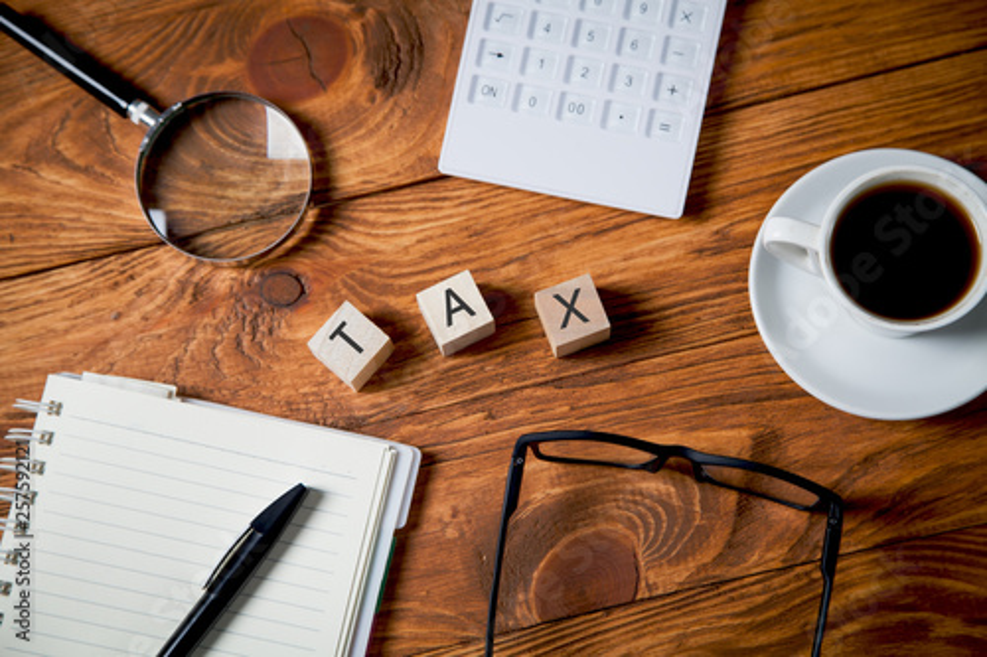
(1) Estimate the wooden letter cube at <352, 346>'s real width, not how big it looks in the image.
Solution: Probably around 1.0 inches.
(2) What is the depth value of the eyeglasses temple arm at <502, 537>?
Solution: Estimated at 16.6 inches.
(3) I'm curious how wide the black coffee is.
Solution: The black coffee: about 2.3 inches.
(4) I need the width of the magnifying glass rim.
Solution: Approximately 3.1 inches.
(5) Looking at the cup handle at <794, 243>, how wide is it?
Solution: Looks like 0.7 inches.
